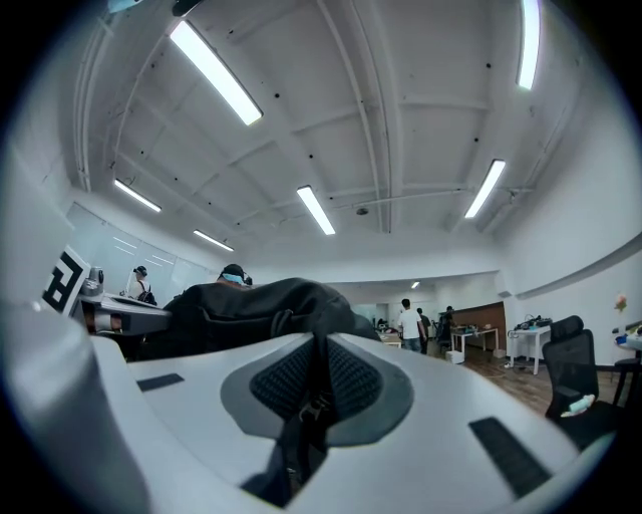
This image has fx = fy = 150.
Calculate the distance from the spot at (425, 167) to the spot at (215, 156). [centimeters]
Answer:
377.9 centimeters.
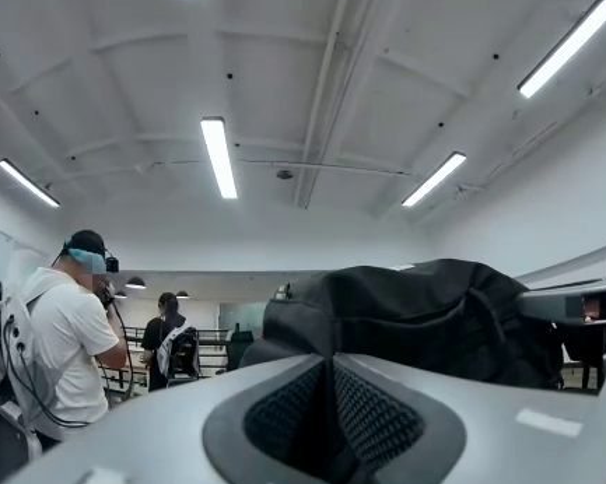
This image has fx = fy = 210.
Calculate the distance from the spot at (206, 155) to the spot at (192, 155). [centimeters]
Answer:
22.9 centimeters.
